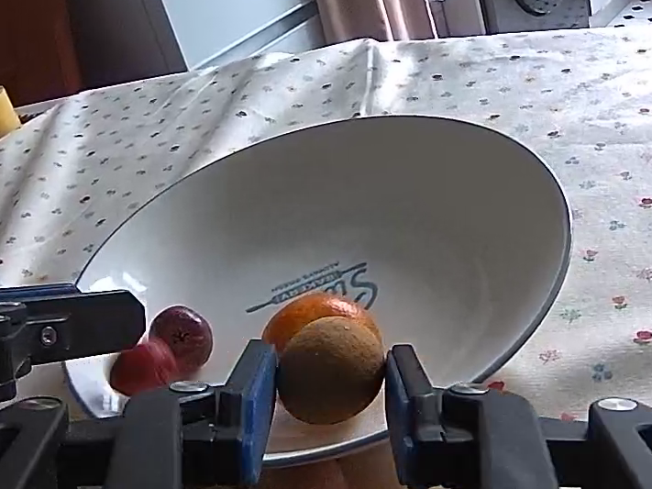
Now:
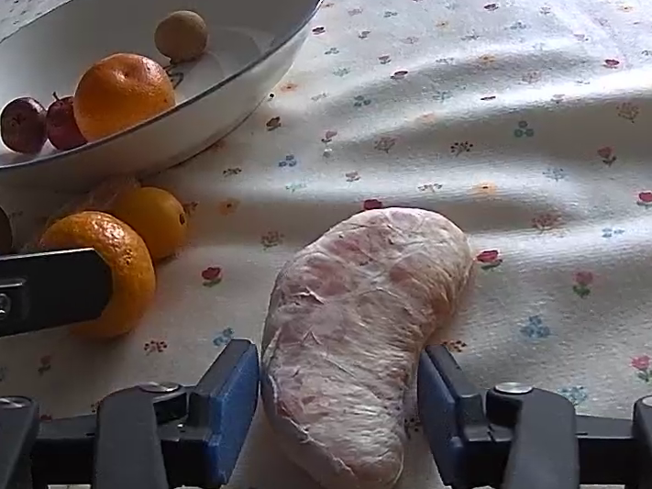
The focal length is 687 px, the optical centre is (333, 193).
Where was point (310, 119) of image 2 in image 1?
[542, 392]
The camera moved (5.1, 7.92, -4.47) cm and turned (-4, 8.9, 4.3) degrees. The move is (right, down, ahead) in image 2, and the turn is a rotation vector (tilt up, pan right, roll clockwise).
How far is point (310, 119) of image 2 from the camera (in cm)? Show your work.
Same point in image 1: (542, 392)
Lens distortion: too large to triangulate
Depth ≈ 28.1 cm
